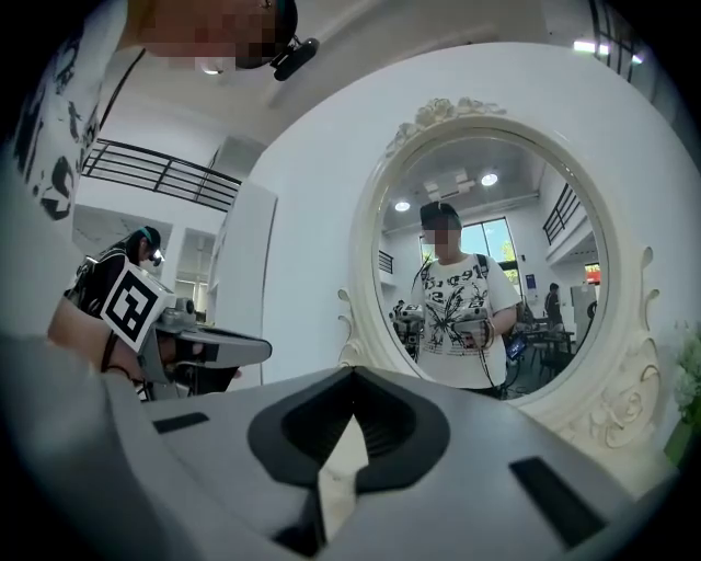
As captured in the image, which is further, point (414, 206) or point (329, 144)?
point (329, 144)

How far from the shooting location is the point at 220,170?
8.264 ft

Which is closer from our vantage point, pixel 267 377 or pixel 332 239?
pixel 332 239

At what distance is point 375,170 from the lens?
375 mm

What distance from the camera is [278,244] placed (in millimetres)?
819

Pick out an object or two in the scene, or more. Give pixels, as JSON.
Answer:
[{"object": "mirror", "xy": [493, 253]}]

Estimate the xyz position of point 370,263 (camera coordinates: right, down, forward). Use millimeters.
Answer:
(40, -42, 366)

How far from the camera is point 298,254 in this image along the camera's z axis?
2.137 ft

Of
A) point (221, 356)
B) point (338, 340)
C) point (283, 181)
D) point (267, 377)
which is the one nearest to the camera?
point (221, 356)

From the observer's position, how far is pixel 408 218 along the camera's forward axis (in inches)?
13.81

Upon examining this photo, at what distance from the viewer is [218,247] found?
1058mm

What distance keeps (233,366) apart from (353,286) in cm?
26.8

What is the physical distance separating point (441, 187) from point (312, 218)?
469 millimetres

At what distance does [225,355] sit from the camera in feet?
0.47

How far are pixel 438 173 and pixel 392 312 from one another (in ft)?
1.09

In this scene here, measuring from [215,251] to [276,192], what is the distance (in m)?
0.74

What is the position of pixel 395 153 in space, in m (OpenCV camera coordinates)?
(0.105, -0.314, 0.339)

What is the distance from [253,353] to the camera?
0.16 metres
